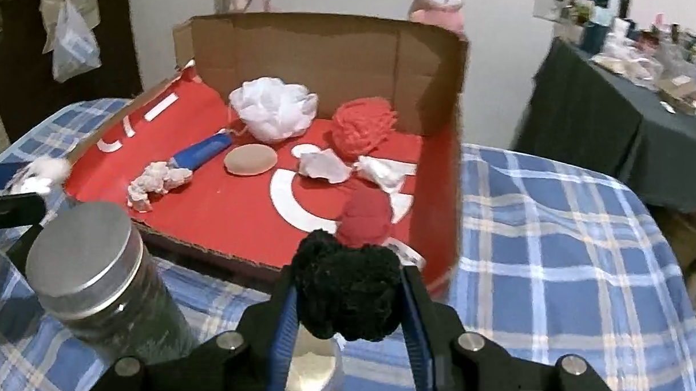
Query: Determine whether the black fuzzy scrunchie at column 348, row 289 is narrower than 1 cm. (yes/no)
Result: no
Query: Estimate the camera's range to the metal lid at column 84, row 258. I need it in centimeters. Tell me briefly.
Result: Looks like 10.5 cm.
